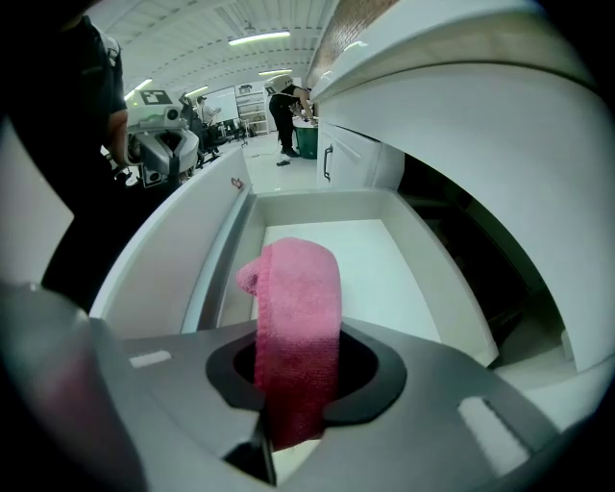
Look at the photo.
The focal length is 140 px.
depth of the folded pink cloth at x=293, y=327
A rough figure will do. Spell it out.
seven centimetres
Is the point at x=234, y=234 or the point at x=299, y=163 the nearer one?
the point at x=234, y=234
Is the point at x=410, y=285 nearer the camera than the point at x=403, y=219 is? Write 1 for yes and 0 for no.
1
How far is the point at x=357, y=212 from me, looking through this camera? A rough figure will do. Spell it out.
twenty-four centimetres
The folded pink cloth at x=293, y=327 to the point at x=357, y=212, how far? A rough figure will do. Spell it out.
twenty-two centimetres
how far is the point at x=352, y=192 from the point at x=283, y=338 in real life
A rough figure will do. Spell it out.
twenty-one centimetres
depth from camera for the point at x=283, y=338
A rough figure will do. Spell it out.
six centimetres
